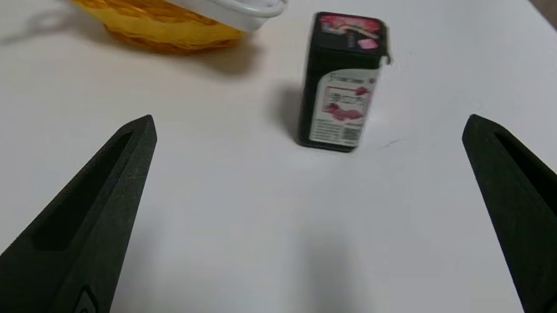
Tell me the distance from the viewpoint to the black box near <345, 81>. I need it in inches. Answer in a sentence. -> The depth is 9.4 inches.
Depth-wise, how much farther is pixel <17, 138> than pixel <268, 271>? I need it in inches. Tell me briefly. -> Roughly 2.0 inches.
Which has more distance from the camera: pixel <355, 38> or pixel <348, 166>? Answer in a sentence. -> Pixel <348, 166> is deeper.
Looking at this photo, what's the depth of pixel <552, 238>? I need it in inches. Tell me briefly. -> Close to 3.1 inches.
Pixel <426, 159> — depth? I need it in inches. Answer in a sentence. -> The camera is 11.3 inches from pixel <426, 159>.
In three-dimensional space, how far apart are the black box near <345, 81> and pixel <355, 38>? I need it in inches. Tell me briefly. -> roughly 1.0 inches
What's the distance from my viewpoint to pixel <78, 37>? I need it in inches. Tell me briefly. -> About 13.9 inches from the camera.
